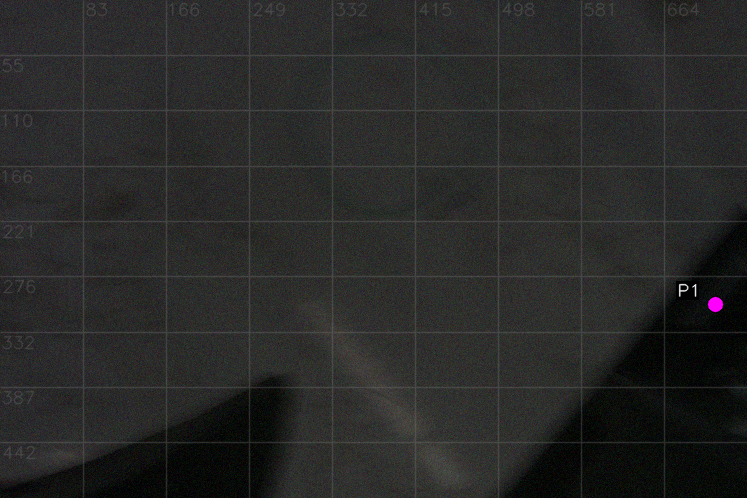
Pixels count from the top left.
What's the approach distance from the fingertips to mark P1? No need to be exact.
about 10 inches

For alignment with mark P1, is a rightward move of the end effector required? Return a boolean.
true

